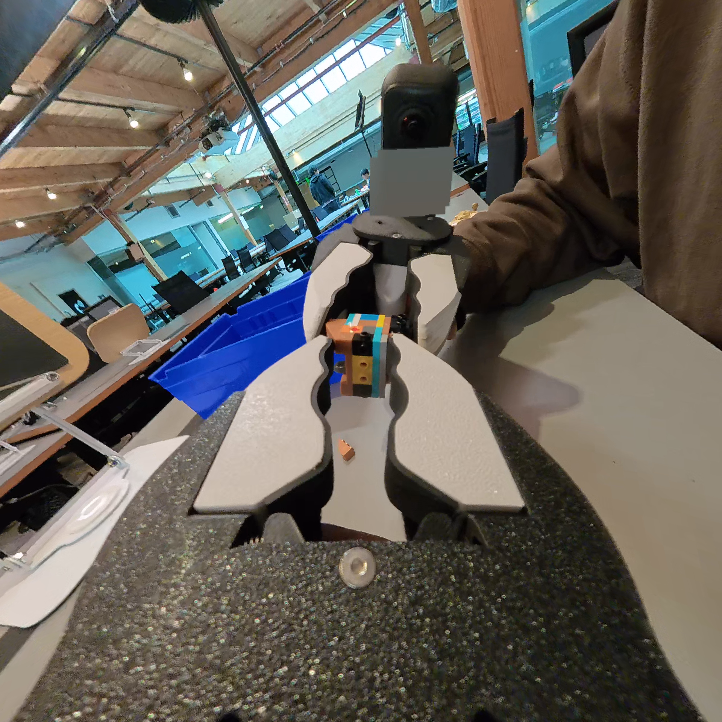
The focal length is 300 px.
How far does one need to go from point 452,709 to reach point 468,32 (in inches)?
75.37

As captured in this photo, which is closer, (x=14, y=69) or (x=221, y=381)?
(x=221, y=381)

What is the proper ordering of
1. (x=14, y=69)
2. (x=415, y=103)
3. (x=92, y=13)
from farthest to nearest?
(x=92, y=13)
(x=14, y=69)
(x=415, y=103)

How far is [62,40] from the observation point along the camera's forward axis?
300.4cm

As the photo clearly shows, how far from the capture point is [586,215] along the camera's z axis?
1.001 feet

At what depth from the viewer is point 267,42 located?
470.3cm

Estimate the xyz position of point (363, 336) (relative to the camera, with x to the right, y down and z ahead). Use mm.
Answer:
(1, -11, 141)

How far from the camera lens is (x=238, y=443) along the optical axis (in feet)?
0.250

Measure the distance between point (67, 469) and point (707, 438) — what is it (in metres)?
2.499

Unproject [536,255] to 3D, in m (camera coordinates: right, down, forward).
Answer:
(0.188, -0.113, 0.325)

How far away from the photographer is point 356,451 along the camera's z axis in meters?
0.280

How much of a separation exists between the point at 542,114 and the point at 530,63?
590 millimetres

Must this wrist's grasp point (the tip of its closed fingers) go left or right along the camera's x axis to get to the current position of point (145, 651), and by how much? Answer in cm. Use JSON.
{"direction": "left", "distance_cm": 2.9}

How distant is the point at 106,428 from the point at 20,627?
74.85 inches

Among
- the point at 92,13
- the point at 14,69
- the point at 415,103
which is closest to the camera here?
the point at 415,103

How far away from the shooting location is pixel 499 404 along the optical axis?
0.253 meters

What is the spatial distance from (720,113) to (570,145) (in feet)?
0.461

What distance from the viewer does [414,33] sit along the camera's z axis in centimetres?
429.6

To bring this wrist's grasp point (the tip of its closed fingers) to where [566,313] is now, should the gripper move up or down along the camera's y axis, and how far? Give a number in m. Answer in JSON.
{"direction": "up", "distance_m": 0.039}

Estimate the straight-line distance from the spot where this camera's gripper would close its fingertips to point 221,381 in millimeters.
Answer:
332

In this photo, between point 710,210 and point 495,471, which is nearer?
point 495,471

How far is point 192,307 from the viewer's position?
290.7 cm

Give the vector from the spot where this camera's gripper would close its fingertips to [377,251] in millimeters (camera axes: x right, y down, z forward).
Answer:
(12, -68, 68)

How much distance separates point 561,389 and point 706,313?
10.7cm

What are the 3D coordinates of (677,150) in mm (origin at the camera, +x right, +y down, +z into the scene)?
(204, -136, 195)

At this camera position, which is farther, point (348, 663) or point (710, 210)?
point (710, 210)

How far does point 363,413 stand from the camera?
0.322 m
